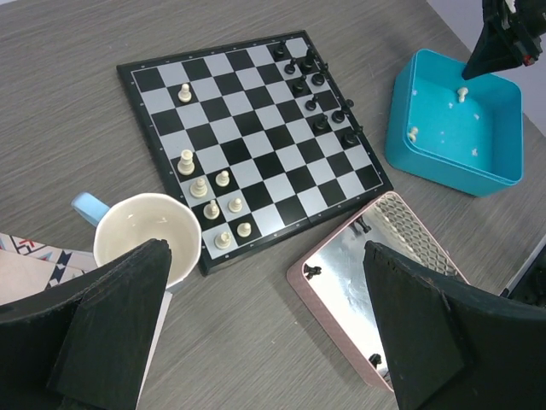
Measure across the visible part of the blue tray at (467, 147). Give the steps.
Physical span ≈ 21.1 cm
Edge pixels: (392, 102), (522, 147)
Apparent span = √((522 - 392)² + (147 - 102)²) = 138 px
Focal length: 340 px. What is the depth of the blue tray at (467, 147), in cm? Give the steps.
Depth = focal length · physical span / apparent span = 340 · 21.1 / 138 = 52.0 cm
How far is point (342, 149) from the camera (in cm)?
46.4
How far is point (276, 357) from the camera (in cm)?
37.4
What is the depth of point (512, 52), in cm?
45.3
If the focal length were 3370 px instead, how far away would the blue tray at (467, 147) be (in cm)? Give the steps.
Depth = focal length · physical span / apparent span = 3370 · 21.1 / 138 = 515.3 cm
